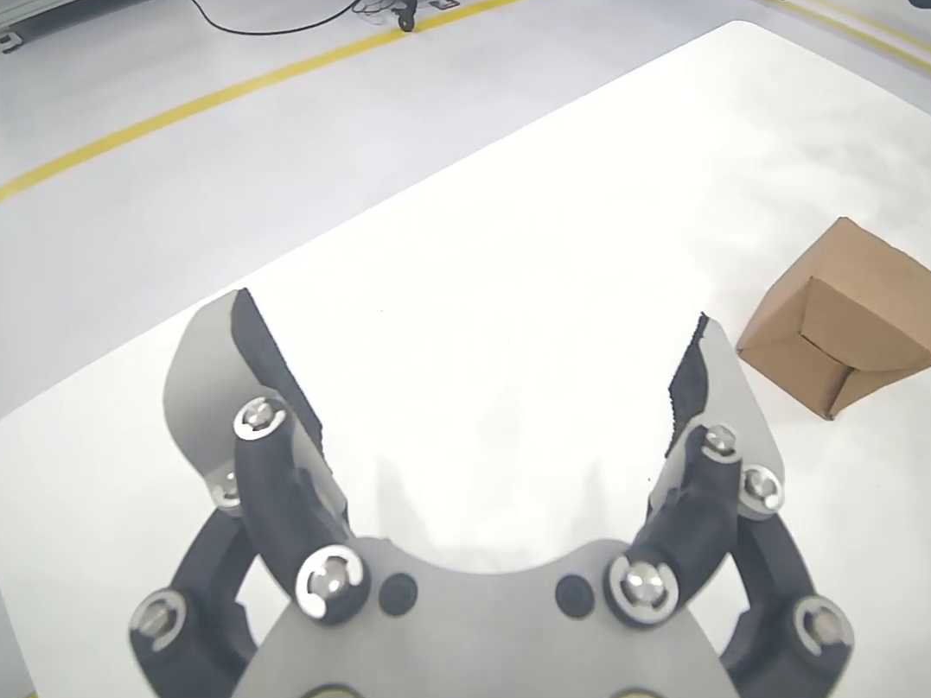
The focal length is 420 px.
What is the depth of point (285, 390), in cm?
9.2
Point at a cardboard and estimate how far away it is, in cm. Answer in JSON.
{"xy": [855, 316], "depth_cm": 22.2}
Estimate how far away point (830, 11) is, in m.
2.244
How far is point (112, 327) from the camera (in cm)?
93.5
